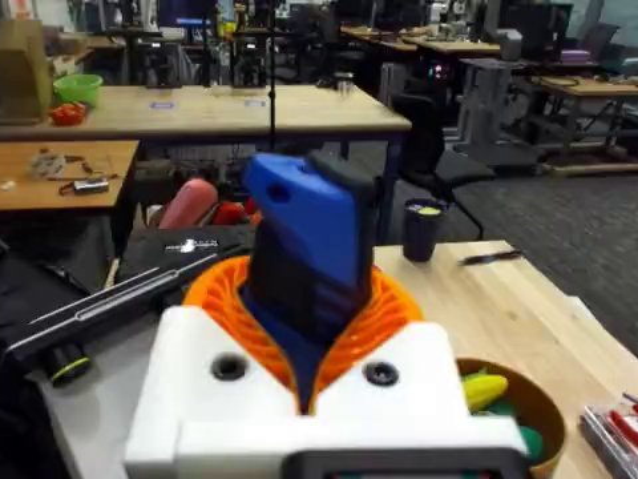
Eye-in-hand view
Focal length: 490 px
Q: Point to a bucket, then give the depth in cm.
A: (533, 398), 52 centimeters
